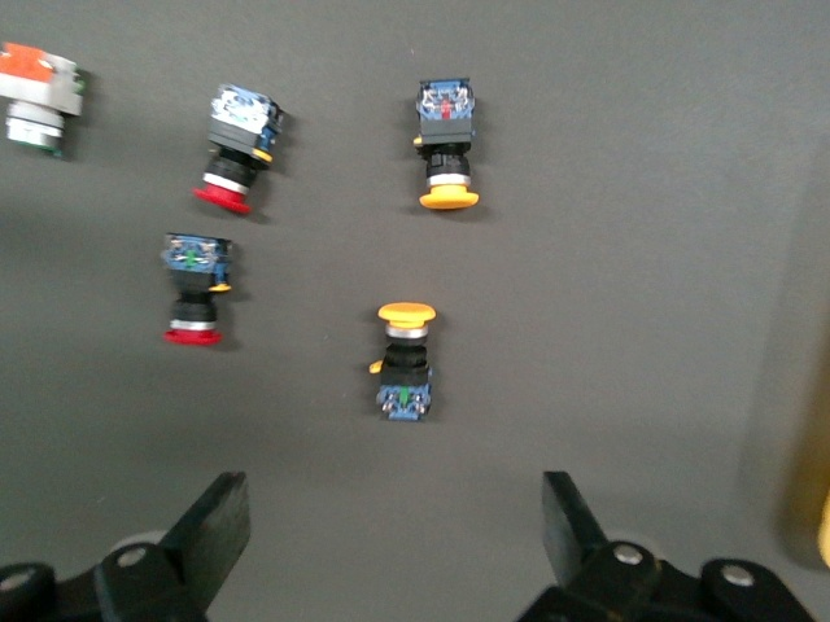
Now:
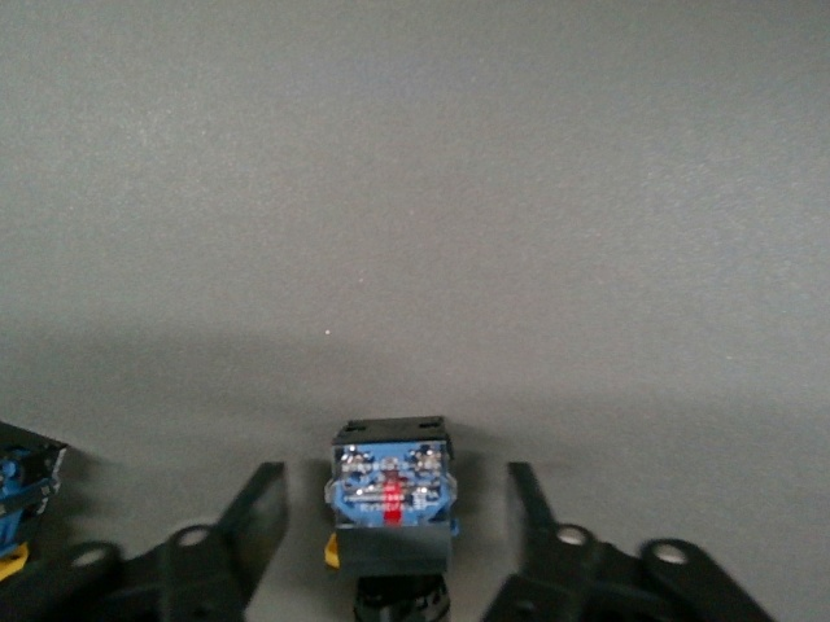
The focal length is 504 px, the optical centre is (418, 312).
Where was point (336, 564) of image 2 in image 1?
[420, 141]
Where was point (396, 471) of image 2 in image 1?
[447, 94]
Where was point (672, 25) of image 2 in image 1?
out of view
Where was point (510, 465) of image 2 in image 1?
on the gripper
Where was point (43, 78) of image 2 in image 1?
out of view
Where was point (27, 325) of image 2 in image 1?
[265, 45]
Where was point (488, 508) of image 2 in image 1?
[490, 139]
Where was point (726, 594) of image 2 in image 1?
on the gripper
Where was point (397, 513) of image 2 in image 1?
[448, 113]
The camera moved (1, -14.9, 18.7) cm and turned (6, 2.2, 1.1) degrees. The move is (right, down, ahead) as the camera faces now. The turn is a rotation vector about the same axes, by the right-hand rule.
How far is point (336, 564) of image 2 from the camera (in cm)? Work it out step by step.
In image 1: (420, 141)
Lens distortion: small
Corrected for the turn = (420, 141) rotated by (-6, -2.2, -1.1) degrees = (398, 198)
Disparity in y = 198 - 564 = -366 px
Pixels from centre = 198 - 312 = -114 px
Depth = (focal length * move down - pixels from centre * move ahead) / disparity = (504 * (-14.9) - (-114) * 18.7) / (-366) = (-7509.6 - (-2131.8)) / (-366) = -5377.8 / (-366) = 14.7 cm
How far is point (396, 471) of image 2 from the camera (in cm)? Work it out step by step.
In image 1: (447, 94)
Lens distortion: small
Corrected for the turn = (447, 94) rotated by (-6, -2.2, -1.1) degrees = (423, 154)
Disparity in y = 154 - 471 = -317 px
Pixels from centre = 154 - 312 = -158 px
Depth = (focal length * move down - pixels from centre * move ahead) / disparity = (504 * (-14.9) - (-158) * 18.7) / (-317) = (-7509.6 - (-2954.6)) / (-317) = -4555 / (-317) = 14.4 cm
